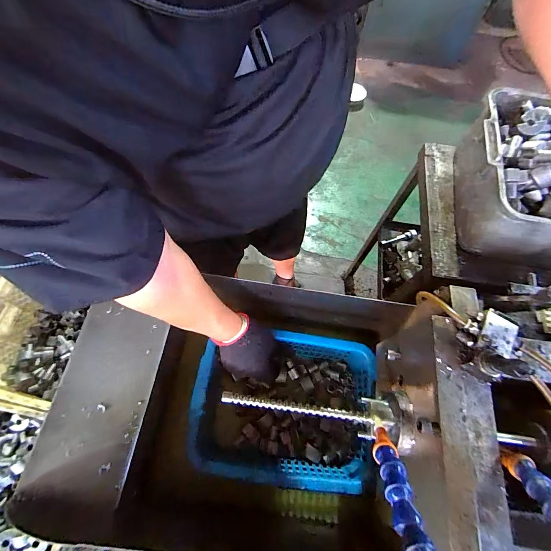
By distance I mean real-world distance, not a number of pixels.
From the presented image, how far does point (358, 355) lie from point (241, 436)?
273mm

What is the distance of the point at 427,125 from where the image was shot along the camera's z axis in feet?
6.683

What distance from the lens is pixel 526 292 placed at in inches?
17.83

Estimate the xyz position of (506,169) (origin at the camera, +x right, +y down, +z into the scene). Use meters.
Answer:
(0.387, -0.177, 0.497)

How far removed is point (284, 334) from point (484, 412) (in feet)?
1.118

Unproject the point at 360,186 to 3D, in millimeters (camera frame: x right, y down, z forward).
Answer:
(466, -487, 1632)

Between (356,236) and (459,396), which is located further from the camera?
(356,236)

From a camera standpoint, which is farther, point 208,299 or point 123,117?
point 208,299

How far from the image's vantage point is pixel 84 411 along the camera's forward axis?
46.9 centimetres

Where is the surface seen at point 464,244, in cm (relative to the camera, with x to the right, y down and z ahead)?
(36.7, -6.1, 57.7)

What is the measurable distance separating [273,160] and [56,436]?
51.5 centimetres

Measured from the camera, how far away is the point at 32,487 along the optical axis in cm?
41.8

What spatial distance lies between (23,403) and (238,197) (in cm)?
75.5

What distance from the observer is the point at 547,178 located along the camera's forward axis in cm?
48.0

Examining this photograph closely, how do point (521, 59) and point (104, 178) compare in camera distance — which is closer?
point (104, 178)

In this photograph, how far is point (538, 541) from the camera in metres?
0.351

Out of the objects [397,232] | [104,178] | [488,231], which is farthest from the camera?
[397,232]

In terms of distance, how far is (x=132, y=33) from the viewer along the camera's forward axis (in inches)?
6.49

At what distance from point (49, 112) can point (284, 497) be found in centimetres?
65.1

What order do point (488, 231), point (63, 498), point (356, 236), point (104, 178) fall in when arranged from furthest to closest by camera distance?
point (356, 236) → point (488, 231) → point (63, 498) → point (104, 178)

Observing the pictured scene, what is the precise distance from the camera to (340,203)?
61.54 inches

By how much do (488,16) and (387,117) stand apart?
678mm

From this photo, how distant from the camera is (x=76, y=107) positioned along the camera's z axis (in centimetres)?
17.0
